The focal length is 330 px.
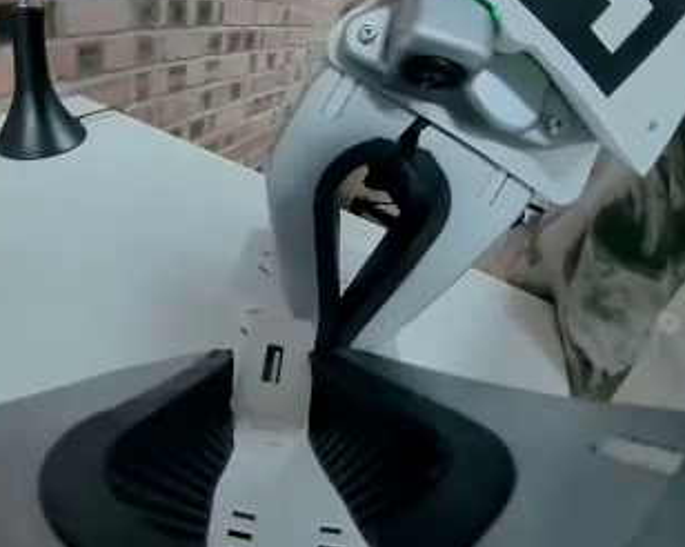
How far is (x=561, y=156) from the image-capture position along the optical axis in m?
0.11

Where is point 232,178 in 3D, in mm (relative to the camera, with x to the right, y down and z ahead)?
(-101, -86, 289)

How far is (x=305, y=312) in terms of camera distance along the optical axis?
13.7 centimetres

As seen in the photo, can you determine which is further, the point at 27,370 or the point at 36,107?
the point at 36,107

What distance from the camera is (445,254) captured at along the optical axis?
0.12 m

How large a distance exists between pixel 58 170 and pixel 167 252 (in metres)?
0.15

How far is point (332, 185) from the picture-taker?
0.11 meters

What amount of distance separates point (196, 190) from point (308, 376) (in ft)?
0.69

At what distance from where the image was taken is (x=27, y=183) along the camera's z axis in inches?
7.61

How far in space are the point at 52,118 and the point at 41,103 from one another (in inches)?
0.75

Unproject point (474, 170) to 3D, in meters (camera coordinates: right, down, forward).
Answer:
(0.046, -0.033, 0.110)

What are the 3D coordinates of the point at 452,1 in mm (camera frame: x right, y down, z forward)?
(33, -69, 71)

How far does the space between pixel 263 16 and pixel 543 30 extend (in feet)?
2.60

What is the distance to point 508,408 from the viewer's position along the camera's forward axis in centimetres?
8.2

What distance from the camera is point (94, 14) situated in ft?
0.87

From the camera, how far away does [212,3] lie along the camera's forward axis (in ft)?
1.48

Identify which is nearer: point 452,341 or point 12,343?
point 12,343

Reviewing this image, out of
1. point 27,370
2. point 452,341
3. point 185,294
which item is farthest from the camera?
point 452,341

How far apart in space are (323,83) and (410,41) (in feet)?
0.11

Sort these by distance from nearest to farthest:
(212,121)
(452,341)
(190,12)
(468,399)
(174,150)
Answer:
1. (468,399)
2. (452,341)
3. (174,150)
4. (190,12)
5. (212,121)

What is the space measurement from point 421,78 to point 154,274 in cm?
18.3

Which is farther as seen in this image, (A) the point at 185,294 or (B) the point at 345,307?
(A) the point at 185,294

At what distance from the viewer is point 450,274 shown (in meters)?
0.13
